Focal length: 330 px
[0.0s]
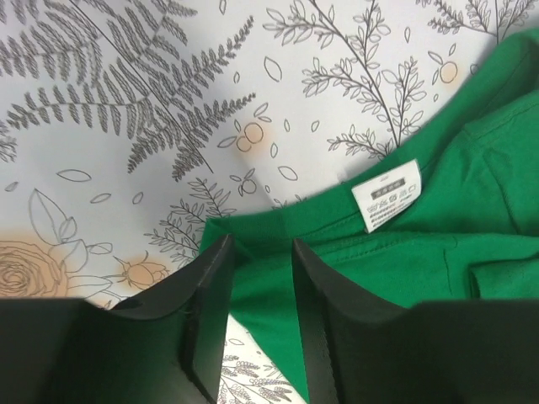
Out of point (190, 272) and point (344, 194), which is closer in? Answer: point (190, 272)
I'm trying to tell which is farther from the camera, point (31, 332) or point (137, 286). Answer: point (137, 286)
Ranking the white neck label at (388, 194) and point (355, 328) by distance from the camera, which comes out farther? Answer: white neck label at (388, 194)
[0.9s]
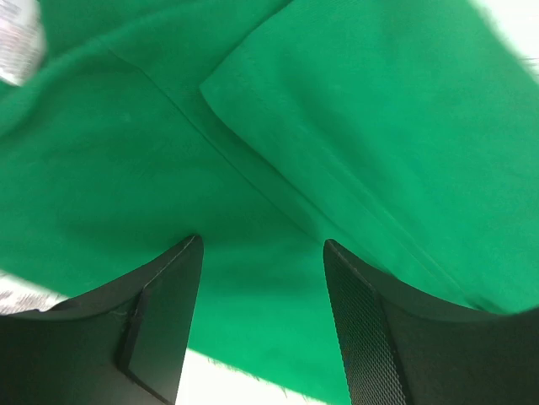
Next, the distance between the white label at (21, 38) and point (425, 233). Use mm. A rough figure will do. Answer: 203
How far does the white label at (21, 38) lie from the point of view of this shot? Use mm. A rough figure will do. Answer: 122
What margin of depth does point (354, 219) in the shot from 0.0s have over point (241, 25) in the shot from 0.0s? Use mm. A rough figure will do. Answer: 34
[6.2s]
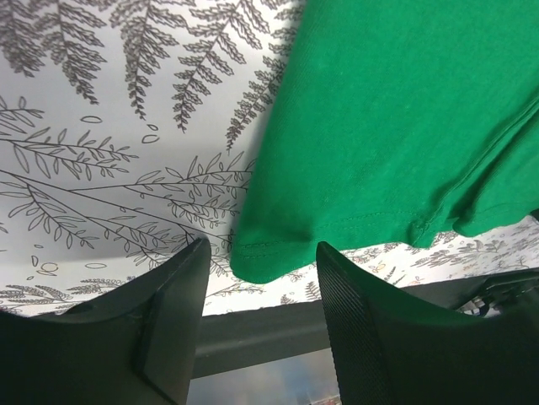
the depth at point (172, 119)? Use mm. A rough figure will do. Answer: 99
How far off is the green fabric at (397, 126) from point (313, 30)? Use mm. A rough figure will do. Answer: 57
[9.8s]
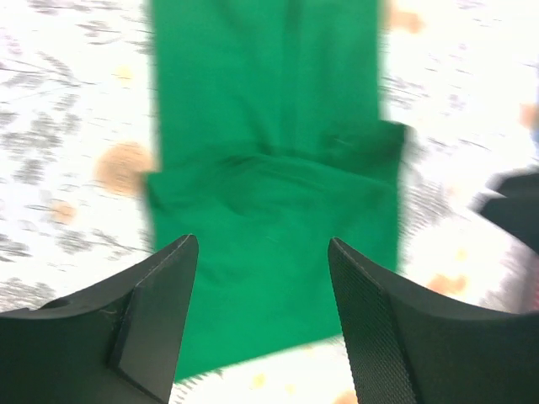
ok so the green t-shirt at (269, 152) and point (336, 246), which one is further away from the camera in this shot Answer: green t-shirt at (269, 152)
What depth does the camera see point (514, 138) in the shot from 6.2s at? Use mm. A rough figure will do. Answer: 156
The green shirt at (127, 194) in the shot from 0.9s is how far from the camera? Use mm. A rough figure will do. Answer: 145
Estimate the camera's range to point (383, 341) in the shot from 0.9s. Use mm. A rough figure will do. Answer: 73
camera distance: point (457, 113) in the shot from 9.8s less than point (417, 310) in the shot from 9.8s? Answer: no
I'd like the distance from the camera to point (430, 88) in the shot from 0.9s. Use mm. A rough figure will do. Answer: 149
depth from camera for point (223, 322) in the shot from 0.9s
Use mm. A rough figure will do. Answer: 182
